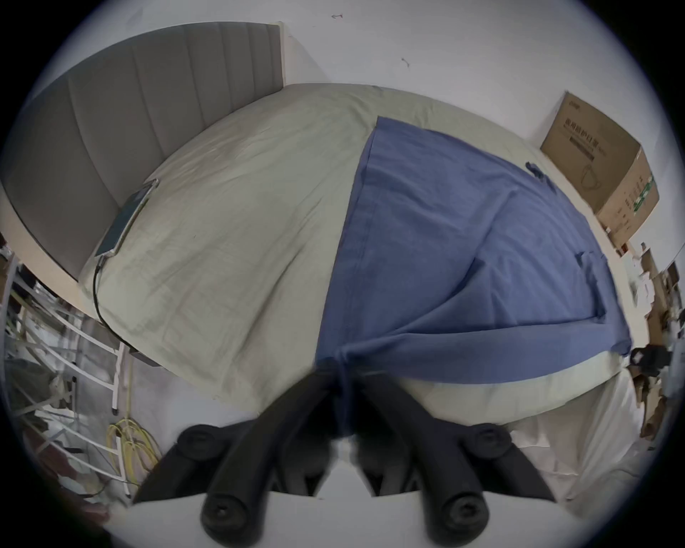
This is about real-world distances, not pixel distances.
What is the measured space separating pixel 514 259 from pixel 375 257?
172 millimetres

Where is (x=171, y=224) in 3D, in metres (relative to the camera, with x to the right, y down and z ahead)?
(-0.208, -0.061, 0.184)

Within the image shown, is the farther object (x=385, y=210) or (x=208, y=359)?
(x=385, y=210)

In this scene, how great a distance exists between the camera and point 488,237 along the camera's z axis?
0.194 metres

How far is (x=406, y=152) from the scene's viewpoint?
0.908 ft

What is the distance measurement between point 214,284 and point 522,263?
1.051 feet

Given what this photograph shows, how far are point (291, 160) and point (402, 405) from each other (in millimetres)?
292

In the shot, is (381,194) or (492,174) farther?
(492,174)

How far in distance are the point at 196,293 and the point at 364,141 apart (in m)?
0.319

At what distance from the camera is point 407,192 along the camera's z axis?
0.719ft

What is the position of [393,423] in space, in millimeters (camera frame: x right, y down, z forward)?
(17, 50, 55)

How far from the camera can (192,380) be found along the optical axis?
0.359 ft

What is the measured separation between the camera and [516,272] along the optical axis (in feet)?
0.561

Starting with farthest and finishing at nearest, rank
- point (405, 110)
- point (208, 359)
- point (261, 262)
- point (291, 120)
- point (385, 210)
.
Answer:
point (405, 110) > point (291, 120) > point (385, 210) > point (261, 262) > point (208, 359)

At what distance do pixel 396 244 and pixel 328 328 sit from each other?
9.6 centimetres

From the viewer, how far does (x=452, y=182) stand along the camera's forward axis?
24.4 cm

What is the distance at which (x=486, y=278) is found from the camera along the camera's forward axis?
0.526 ft

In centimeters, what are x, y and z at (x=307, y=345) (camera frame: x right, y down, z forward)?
(-2.4, 4.7, 12.9)

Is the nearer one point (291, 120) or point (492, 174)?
point (492, 174)

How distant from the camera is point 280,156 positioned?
256 millimetres

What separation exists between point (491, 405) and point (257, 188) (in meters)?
0.316

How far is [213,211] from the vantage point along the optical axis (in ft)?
0.636

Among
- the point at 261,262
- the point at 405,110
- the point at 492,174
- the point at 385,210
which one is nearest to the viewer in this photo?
the point at 261,262
